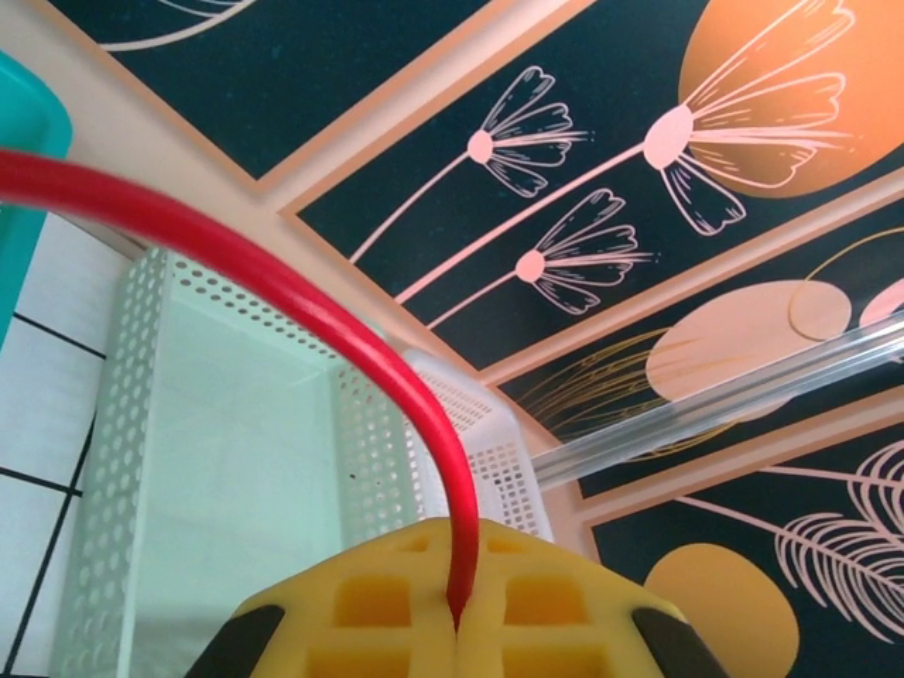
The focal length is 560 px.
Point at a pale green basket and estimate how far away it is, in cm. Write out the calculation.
Position in the image: (249, 455)
Edge pixels: (88, 460), (416, 516)
Apparent size = sqrt((416 - 88)^2 + (516 - 460)^2) = 333 px
Physical size ≈ 25.3 cm
Depth = focal length * physical size / apparent size = 560 * 25.3 / 333 = 42.5 cm
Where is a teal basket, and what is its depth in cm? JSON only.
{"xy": [36, 126], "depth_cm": 31.7}
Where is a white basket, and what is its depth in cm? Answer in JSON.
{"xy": [488, 427], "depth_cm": 73.9}
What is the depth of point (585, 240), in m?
0.550
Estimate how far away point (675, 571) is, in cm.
72.6
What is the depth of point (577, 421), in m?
0.817
